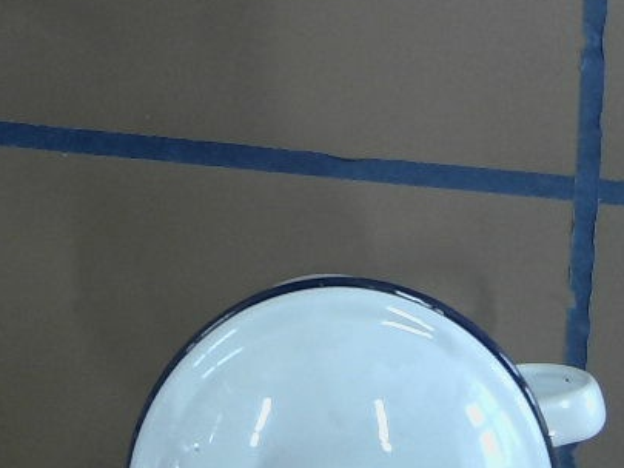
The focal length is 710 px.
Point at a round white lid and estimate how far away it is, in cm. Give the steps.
Location: (338, 410)
Endpoints: (148, 403), (603, 403)
Apparent size = 603 - 148 = 455 px
True size ≈ 13.6 cm
Depth = focal length × true size / apparent size = 710 × 13.6 / 455 = 21.2 cm
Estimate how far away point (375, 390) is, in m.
0.193
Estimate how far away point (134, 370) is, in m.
0.285
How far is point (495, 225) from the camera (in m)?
0.286
